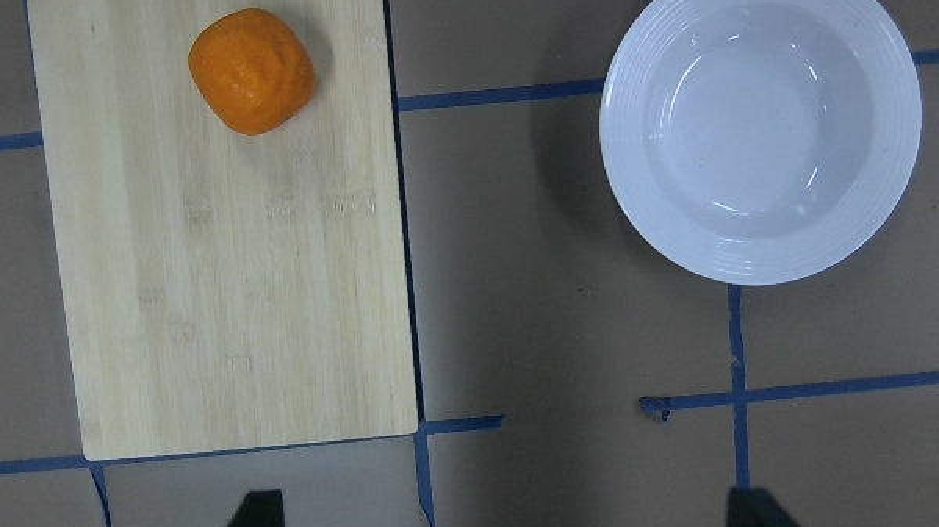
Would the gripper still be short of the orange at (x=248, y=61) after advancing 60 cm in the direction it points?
no
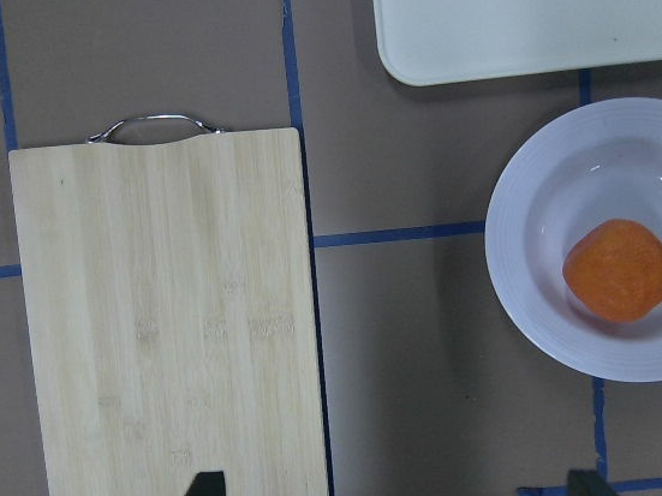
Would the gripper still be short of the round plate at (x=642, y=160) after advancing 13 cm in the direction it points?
yes
